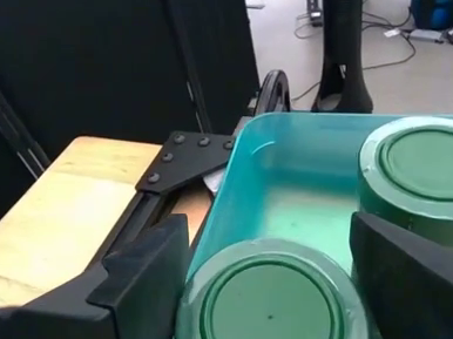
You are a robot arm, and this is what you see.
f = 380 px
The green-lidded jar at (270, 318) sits 3 centimeters from the gripper's fingertips.
